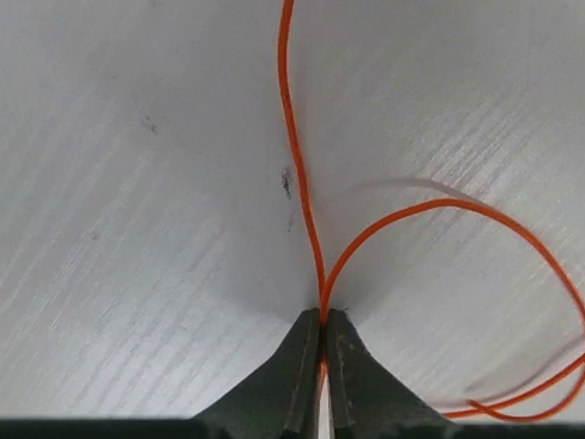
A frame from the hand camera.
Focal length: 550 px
depth from camera for pixel x=227, y=307
=> around 5.8 inches
How far does pixel x=24, y=45 lie from the point of view of this shot?
=> around 4.9 inches
Between pixel x=227, y=307 and pixel x=494, y=98, how far is it?
=> around 3.3 inches
quick q: pixel x=108, y=387 under 2.6 inches from the cam?
=> no
Estimate the distance that separates pixel x=289, y=204 and pixel x=108, y=387.
=> around 3.1 inches
